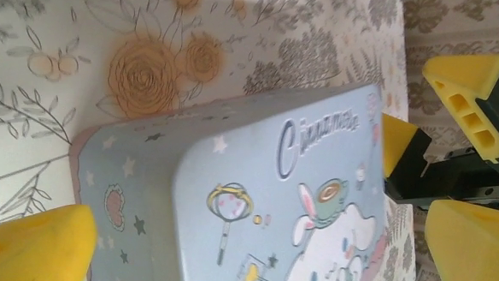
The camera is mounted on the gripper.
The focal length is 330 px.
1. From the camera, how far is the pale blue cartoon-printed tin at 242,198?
Roughly 11.4 cm.
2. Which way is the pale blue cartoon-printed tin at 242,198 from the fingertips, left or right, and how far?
0.6 cm left.
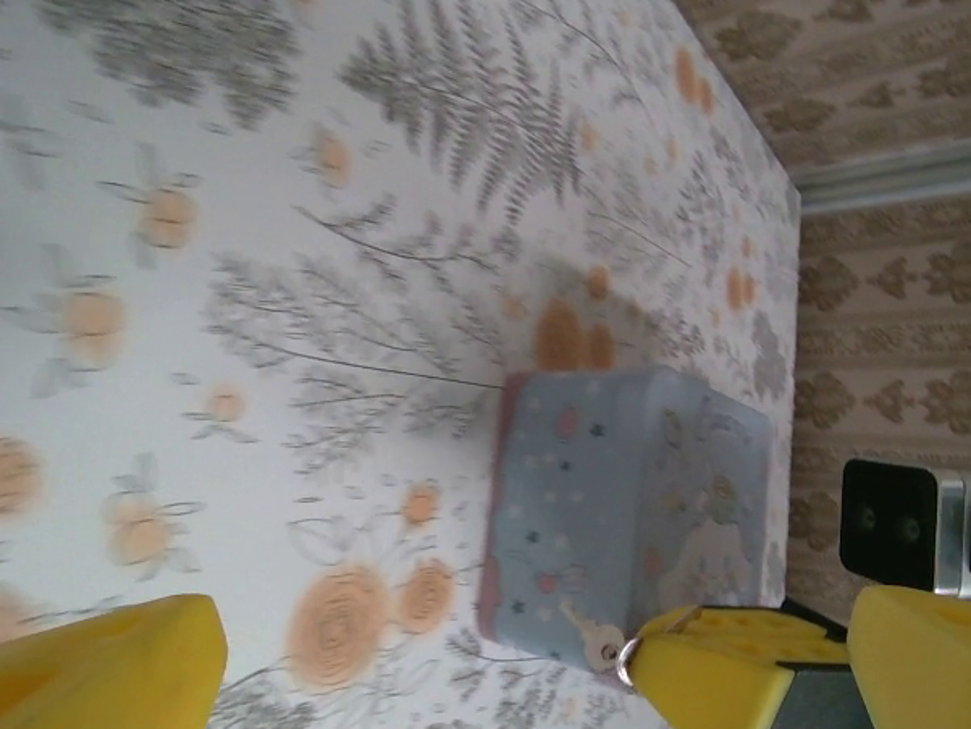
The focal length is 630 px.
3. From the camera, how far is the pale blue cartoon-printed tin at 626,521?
Roughly 24.2 cm.
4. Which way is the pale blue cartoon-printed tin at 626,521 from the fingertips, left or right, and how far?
3.8 cm right.
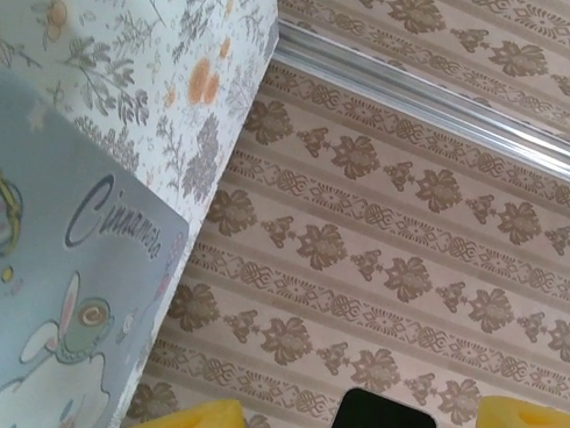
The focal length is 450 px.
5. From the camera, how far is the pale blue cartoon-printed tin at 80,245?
Roughly 12.3 cm.
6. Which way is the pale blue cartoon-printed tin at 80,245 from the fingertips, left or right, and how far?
7.6 cm left.
